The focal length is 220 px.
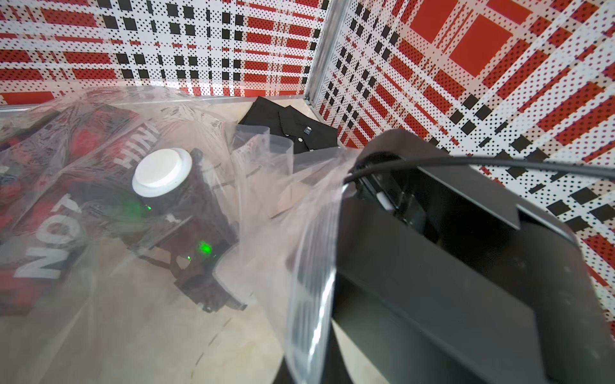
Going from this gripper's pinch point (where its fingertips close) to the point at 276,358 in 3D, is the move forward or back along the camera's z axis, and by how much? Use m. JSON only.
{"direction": "forward", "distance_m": 0.136}

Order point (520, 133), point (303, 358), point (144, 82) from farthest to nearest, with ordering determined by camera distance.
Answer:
point (144, 82), point (520, 133), point (303, 358)

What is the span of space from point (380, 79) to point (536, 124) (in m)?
0.328

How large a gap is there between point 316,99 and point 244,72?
26.3 cm

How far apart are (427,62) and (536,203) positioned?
327mm

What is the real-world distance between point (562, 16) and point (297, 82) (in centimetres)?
59.1

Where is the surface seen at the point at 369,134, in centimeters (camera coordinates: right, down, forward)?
(17.4, -15.1, 63.2)

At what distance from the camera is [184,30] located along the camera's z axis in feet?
1.584

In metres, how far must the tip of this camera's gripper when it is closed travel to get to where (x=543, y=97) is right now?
0.484

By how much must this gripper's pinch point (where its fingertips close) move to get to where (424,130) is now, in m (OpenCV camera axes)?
(0.266, -0.181, 0.409)

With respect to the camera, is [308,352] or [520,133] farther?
[520,133]

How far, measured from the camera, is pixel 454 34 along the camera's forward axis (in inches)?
16.29

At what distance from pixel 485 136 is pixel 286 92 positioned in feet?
1.860

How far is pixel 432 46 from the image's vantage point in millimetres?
448

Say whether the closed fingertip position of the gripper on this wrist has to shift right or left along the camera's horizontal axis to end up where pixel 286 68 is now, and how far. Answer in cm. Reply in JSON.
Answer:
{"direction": "left", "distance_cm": 7.4}

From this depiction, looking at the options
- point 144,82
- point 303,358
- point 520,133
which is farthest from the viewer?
point 144,82

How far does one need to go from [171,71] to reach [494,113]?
2.330 ft

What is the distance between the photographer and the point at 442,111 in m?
0.463

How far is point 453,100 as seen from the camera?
1.454 feet

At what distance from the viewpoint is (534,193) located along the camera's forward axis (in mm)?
381

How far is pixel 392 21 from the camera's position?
1.642ft

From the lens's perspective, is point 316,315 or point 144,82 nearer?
point 316,315

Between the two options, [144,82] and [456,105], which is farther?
[144,82]

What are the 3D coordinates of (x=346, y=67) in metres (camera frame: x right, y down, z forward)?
(0.108, -0.339, 0.639)

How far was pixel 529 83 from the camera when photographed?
1.152 feet

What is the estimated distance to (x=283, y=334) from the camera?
7.3 centimetres

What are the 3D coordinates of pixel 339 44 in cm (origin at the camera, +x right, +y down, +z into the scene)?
(8.6, -40.4, 63.9)
